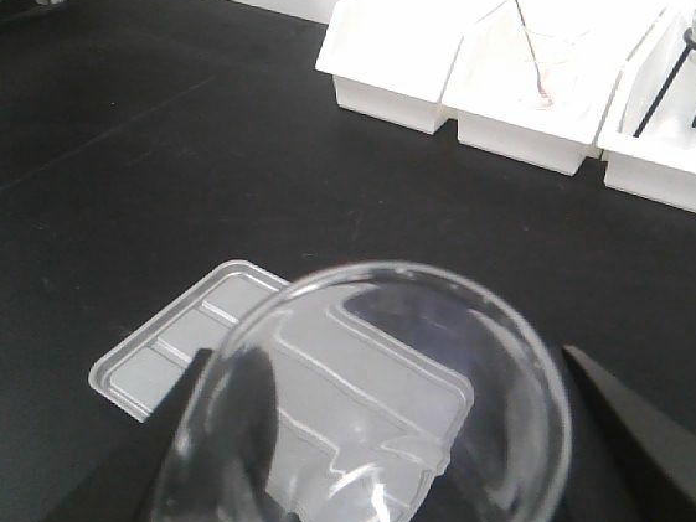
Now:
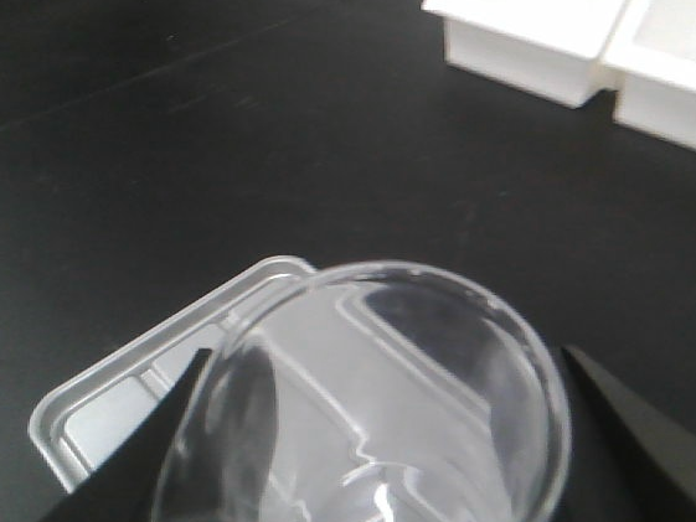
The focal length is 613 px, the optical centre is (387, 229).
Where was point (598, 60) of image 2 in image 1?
[440, 102]
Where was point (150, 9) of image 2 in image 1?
[90, 78]
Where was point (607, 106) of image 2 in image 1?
[453, 130]
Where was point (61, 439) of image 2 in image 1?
[109, 388]
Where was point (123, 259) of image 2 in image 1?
[119, 276]
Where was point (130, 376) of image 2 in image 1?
[145, 347]
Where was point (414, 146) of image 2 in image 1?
[318, 174]
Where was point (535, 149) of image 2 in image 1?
[404, 167]
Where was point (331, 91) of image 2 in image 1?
[251, 136]
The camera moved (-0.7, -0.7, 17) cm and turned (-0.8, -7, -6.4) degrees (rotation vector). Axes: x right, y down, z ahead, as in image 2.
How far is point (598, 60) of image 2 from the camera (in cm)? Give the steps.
Match in image 1: (440, 102)
Lens distortion: small
Without the rotation = (440, 102) rotated by (0.8, 7, 6.4) degrees = (532, 102)
Disparity in x = 532 - 598 = -66 px
Pixels from centre = 532 - 387 = 145 px
Depth = (focal length × move right - pixels from centre × move ahead) / disparity = (613 × (-0.7) - 145 × 17) / (-66) = (-429.1 - 2465) / (-66) = -2894.1 / (-66) = 43.9 cm
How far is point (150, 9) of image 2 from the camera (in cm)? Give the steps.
Match in image 1: (90, 78)
Lens distortion: small
Without the rotation = (90, 78) rotated by (0.8, 7, 6.4) degrees = (195, 50)
Disparity in x = 195 - 150 = 45 px
Pixels from centre = 195 - 387 = -192 px
Depth = (focal length × move right - pixels from centre × move ahead) / disparity = (613 × (-0.7) - (-192) × 17) / 45 = (-429.1 - (-3264)) / 45 = 2834.9 / 45 = 63.0 cm
